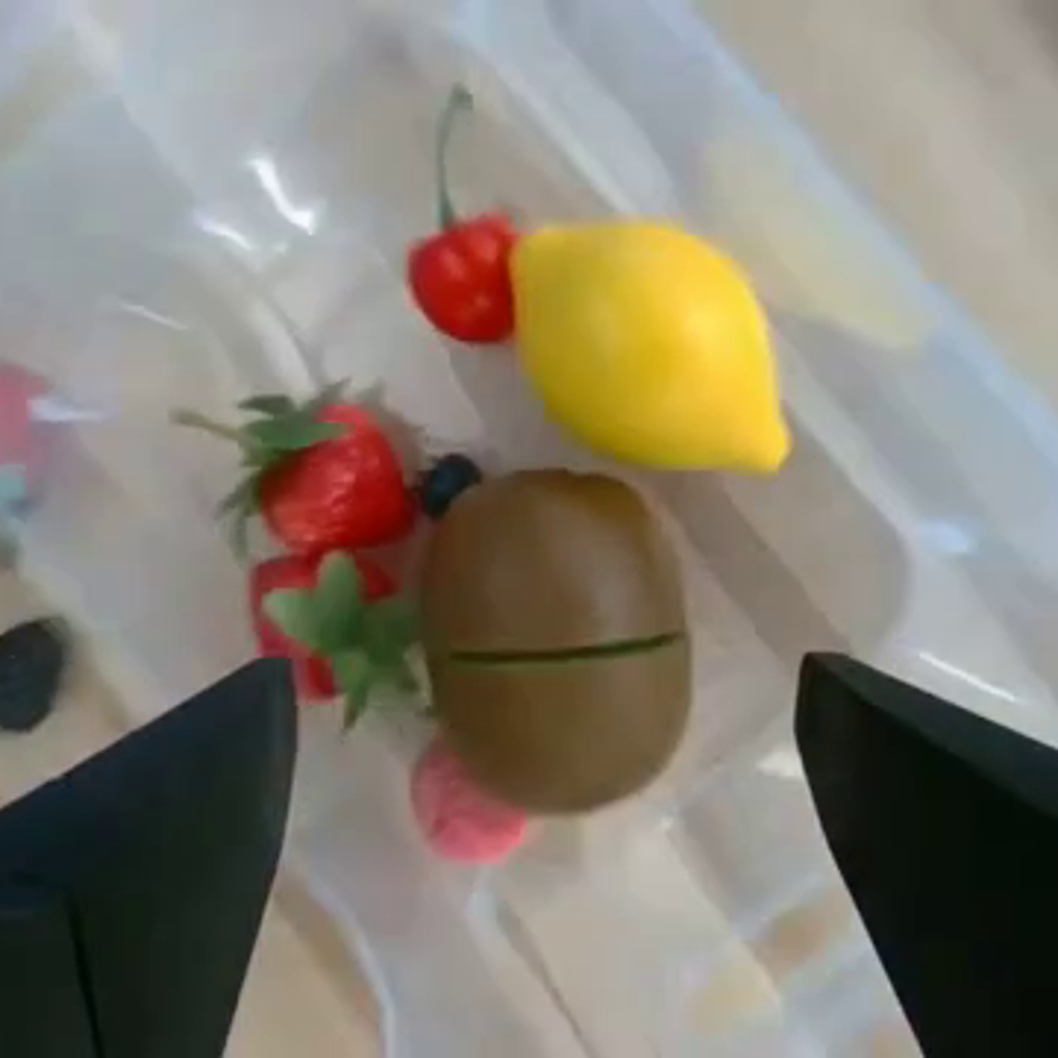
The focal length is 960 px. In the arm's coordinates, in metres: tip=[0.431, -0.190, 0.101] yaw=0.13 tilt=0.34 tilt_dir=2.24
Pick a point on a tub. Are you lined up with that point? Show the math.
Tub: pixel (921, 559)
Going straight down, the gripper lands at: (583, 619)
Error right in the image ≈ 0.069 m
Error up in the image ≈ 0.006 m
Image right, in the arm's axes = (cos(yaw), sin(yaw)) = (cos(0.13), sin(0.13)) = (0.992, 0.130)
Image up, in the arm's axes = (-sin(yaw), cos(yaw)) = (-0.130, 0.992)
Move = error right × image right + error up × image up = 0.069 × (0.992, 0.130) + 0.006 × (-0.130, 0.992) = (0.068, 0.015) m
Target = tip + move = (0.431, -0.190) + (0.068, 0.015) = (0.499, -0.175) m
Length of the move = √(0.068² + 0.015²) = 0.070 m
Lined up (within 0.02 m)? 0.070 ≥ 0.02, so no
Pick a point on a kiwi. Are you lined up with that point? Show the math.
Kiwi: pixel (556, 677)
Going straight down, the gripper lands at: (583, 619)
Error right in the image ≈ -0.004 m
Error up in the image ≈ -0.011 m
Image right, in the arm's axes = (cos(yaw), sin(yaw)) = (cos(0.13), sin(0.13)) = (0.992, 0.130)
Image up, in the arm's axes = (-sin(yaw), cos(yaw)) = (-0.130, 0.992)
Move = error right × image right + error up × image up = -0.004 × (0.992, 0.130) + (-0.011) × (-0.130, 0.992) = (-0.003, -0.011) m
Target = tip + move = (0.431, -0.190) + (-0.003, -0.011) = (0.428, -0.201) m
Length of the move = √((-0.003)² + (-0.011)²) = 0.011 m
Lined up (within 0.02 m)? 0.011 < 0.02, so yes
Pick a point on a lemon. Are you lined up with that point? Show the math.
Lemon: pixel (650, 348)
Going straight down, the gripper lands at: (583, 619)
Error right in the image ≈ 0.010 m
Error up in the image ≈ 0.047 m
Image right, in the arm's axes = (cos(yaw), sin(yaw)) = (cos(0.13), sin(0.13)) = (0.992, 0.130)
Image up, in the arm's axes = (-sin(yaw), cos(yaw)) = (-0.130, 0.992)
Move = error right × image right + error up × image up = 0.010 × (0.992, 0.130) + 0.047 × (-0.130, 0.992) = (0.004, 0.048) m
Target = tip + move = (0.431, -0.190) + (0.004, 0.048) = (0.435, -0.142) m
Length of the move = √(0.004² + 0.048²) = 0.048 m
Lined up (within 0.02 m)? 0.048 ≥ 0.02, so no
